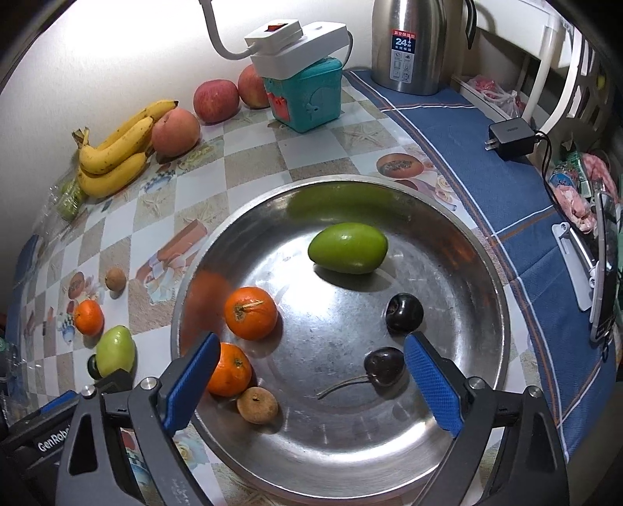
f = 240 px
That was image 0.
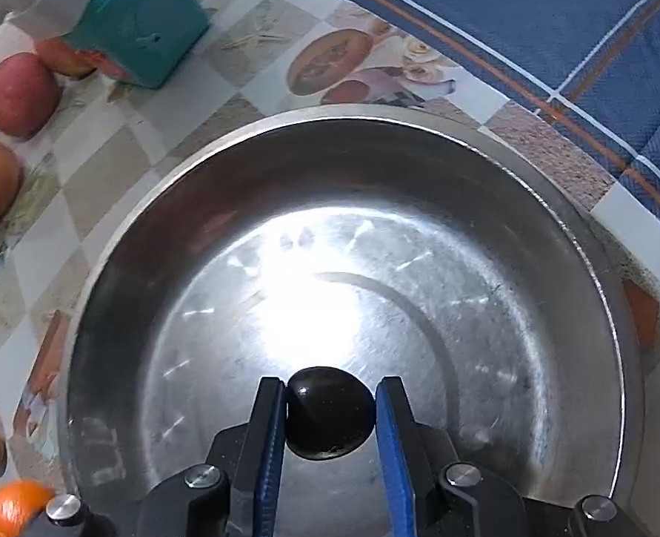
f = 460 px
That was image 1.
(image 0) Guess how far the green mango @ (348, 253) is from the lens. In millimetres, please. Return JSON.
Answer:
{"answer_mm": 156}
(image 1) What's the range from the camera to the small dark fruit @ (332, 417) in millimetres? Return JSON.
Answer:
{"answer_mm": 113}
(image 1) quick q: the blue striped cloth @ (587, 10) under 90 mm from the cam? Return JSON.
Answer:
{"answer": false}
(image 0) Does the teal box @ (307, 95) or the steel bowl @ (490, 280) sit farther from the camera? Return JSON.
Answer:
{"answer": "teal box"}
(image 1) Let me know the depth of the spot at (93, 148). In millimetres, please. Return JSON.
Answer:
{"answer_mm": 279}
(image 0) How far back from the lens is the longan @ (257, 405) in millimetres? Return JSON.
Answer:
{"answer_mm": 129}
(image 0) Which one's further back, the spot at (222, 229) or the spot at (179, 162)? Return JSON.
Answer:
{"answer": "spot at (179, 162)"}
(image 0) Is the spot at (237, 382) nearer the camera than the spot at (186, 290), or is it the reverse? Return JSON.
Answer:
{"answer": "spot at (237, 382)"}
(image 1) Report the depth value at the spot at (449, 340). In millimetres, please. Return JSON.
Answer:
{"answer_mm": 166}
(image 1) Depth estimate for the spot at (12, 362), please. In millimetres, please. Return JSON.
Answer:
{"answer_mm": 248}
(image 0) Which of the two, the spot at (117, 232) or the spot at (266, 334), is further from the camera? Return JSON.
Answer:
{"answer": "spot at (117, 232)"}
